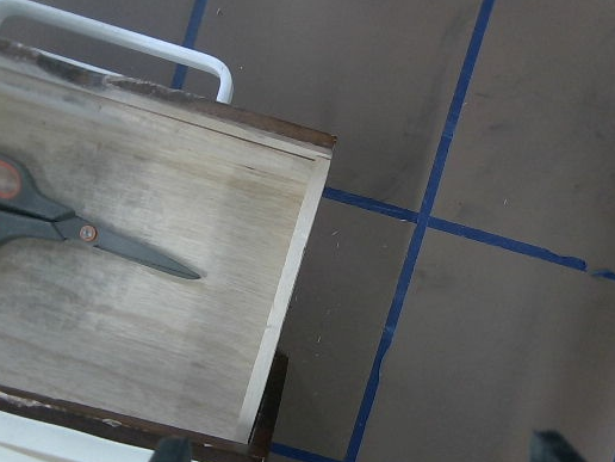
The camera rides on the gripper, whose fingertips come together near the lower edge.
> Quick sanity check: is the scissors at 4,207 closer than 500 mm to the end effector tips?
yes
